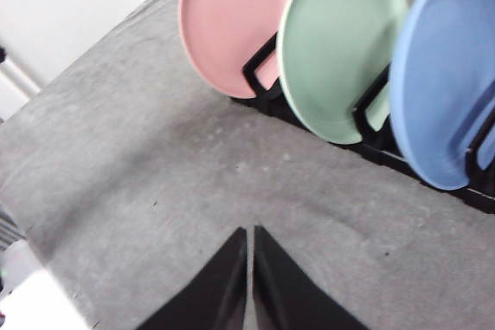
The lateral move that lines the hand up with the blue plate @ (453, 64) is nineteen centimetres right.
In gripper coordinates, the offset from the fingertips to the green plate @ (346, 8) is eleven centimetres right, six centimetres up and thirty-five centimetres forward.
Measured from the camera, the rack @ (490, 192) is thirty-six centimetres away.
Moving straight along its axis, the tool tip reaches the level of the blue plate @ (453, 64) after twenty-seven centimetres.
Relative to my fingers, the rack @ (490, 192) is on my right.
